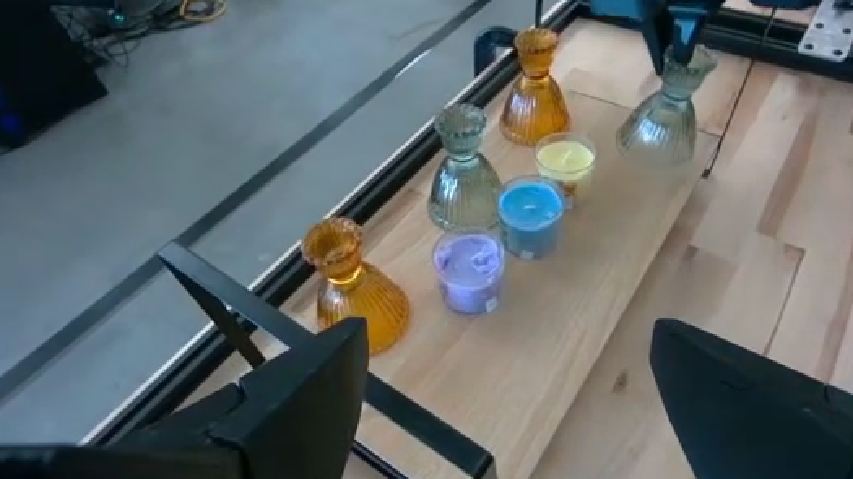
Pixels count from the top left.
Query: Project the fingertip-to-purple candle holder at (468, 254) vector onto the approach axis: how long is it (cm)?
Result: 25.9 cm.
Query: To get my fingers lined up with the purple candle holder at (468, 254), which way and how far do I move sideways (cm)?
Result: 0.8 cm to the left.
